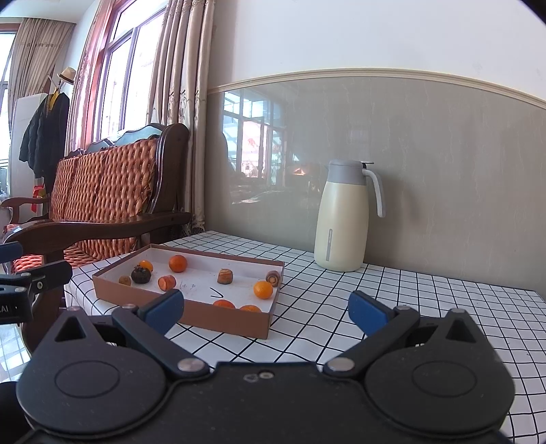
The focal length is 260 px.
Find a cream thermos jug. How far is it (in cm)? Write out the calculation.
Position in the image: (341, 218)
Edge pixels: (338, 271), (363, 162)
Size in pixels = √((363 - 338)² + (271 - 162)²) = 112 px
Physical size ≈ 27.5 cm
Distance = focal length · physical size / size in pixels = 260 · 27.5 / 112 = 63.8 cm
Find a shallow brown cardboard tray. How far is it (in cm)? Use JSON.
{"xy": [218, 319], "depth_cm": 35.7}
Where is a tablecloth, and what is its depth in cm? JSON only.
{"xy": [419, 289], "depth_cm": 51.6}
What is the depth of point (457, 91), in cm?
48.5
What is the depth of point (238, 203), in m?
0.926
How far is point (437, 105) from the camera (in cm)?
53.0
